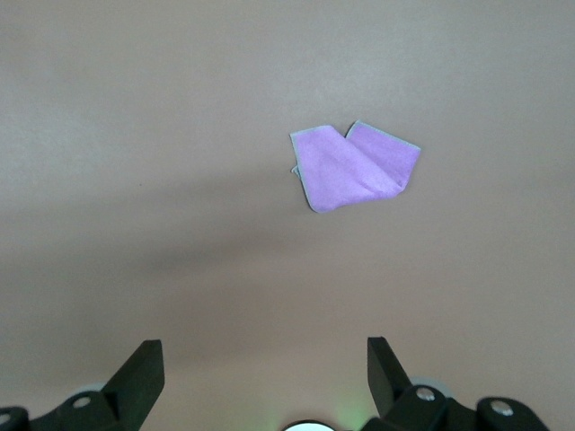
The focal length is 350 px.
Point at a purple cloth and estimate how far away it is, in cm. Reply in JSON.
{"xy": [362, 166], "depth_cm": 54.2}
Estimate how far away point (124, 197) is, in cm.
58.2
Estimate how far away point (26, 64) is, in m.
0.532
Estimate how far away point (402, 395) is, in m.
0.109
